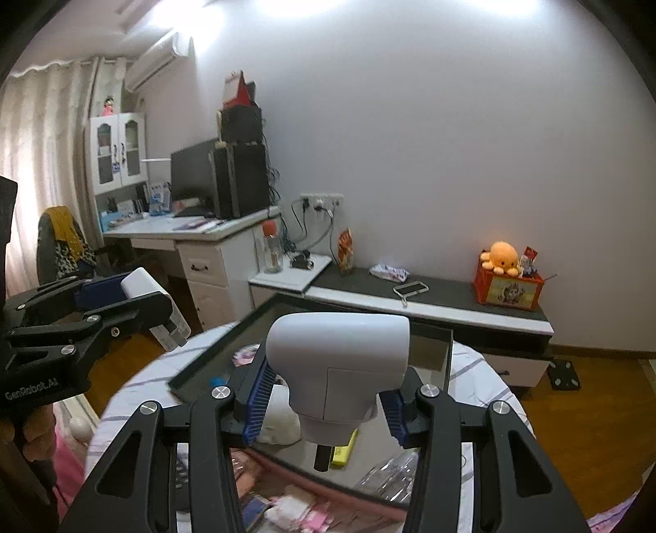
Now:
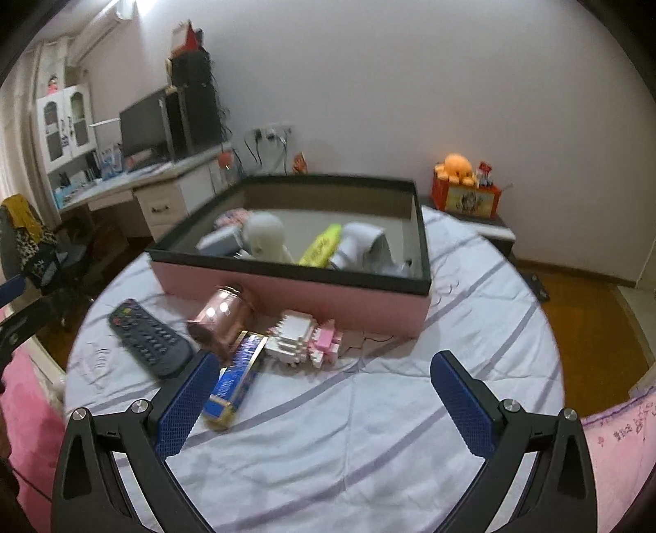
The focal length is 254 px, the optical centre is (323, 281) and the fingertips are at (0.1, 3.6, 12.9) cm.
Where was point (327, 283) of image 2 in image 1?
[328, 486]
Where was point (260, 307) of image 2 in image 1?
[268, 471]
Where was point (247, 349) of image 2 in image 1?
[251, 510]
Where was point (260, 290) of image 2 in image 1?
[267, 466]
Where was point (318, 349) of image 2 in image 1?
[309, 528]
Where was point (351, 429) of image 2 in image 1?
out of view
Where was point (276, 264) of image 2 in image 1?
[284, 460]
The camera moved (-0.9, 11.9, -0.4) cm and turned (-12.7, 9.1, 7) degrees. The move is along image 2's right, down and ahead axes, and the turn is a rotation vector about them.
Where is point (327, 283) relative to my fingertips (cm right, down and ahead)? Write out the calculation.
Same point in image 1: (328, 486)
Lens distortion: too large to triangulate
Depth by eye ≈ 18.0 cm
Right of the camera = (x - centre x) * depth / focal length = (327 - 323) * 18.0 / 254 = 0.3 cm
Down from the camera = (y - centre y) * depth / focal length = (283 - 281) * 18.0 / 254 = 0.1 cm
Offset = (right, down, depth) - fingertips = (0.3, 0.1, 18.0) - (0.1, 3.6, 12.9) = (0.2, -3.5, 5.1) cm
Between the fingers? no
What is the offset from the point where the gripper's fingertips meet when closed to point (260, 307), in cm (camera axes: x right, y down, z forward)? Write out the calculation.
Same point in image 1: (268, 471)
Lens distortion: too large to triangulate
Depth by eye ≈ 21.4 cm
Right of the camera = (x - centre x) * depth / focal length = (260 - 323) * 21.4 / 254 = -5.3 cm
Down from the camera = (y - centre y) * depth / focal length = (307 - 281) * 21.4 / 254 = 2.2 cm
Offset = (right, down, depth) - fingertips = (-5.3, 2.2, 21.4) - (0.1, 3.6, 12.9) = (-5.4, -1.4, 8.5) cm
Between the fingers? no
